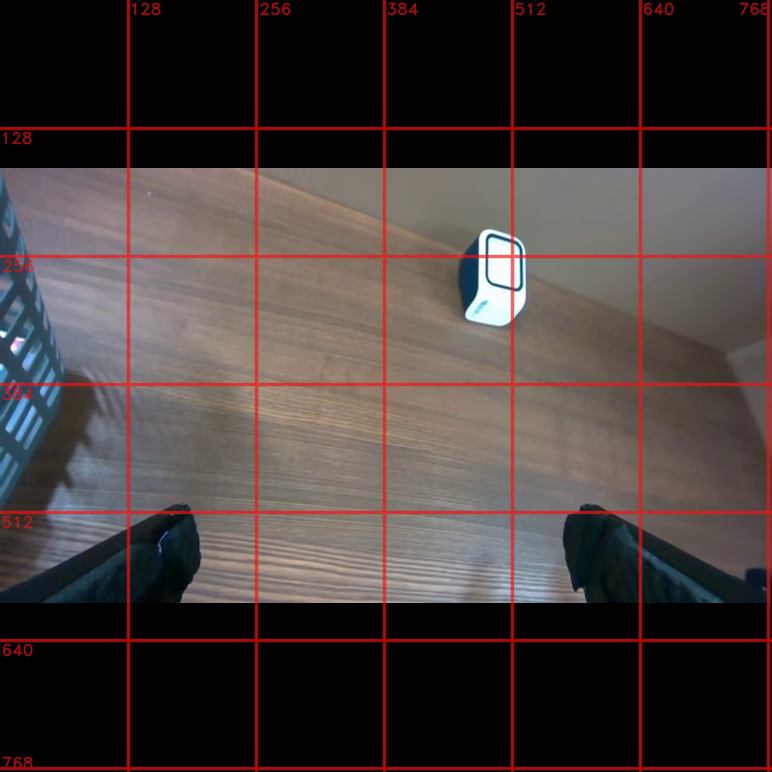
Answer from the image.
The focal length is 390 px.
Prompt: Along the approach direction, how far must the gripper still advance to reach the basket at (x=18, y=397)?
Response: Roughly 158 millimeters.

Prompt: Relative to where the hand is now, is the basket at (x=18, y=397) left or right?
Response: I'd say left.

